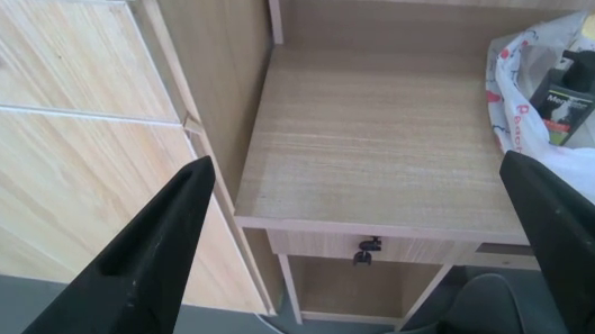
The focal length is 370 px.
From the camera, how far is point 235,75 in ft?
1.652

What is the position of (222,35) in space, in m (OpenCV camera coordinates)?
(-0.085, -0.151, 0.443)

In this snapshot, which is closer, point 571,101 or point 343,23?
point 571,101

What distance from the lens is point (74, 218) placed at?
2.105 feet

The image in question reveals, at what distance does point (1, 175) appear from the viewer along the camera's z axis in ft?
1.820

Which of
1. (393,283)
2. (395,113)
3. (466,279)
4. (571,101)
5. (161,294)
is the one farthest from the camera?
(466,279)

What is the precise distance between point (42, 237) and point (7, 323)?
2.004ft

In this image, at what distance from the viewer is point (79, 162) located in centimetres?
48.4

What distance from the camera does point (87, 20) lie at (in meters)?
0.302

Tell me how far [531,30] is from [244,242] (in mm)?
556

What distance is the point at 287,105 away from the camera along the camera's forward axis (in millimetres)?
555

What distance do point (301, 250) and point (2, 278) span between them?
3.858 feet

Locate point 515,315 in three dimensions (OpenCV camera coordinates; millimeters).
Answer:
(634, 431, 1019)

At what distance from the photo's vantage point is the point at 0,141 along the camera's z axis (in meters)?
0.474

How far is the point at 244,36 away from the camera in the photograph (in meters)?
0.518

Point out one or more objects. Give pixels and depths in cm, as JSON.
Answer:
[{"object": "bag", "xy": [592, 152], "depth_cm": 36.3}]

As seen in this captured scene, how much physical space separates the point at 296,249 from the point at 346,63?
1.005ft
